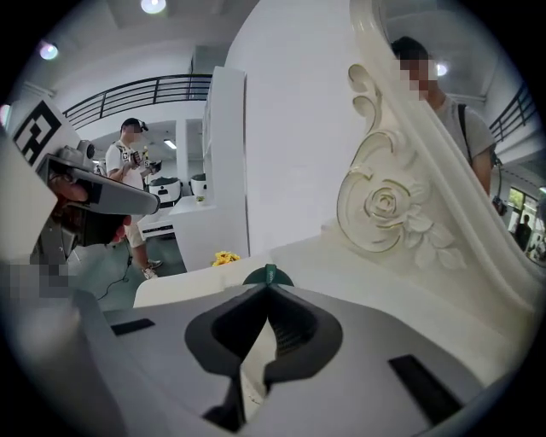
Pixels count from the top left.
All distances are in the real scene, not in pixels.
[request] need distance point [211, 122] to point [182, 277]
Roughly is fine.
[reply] 98 cm
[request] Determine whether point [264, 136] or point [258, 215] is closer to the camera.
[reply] Point [264, 136]
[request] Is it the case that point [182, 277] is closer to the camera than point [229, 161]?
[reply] Yep
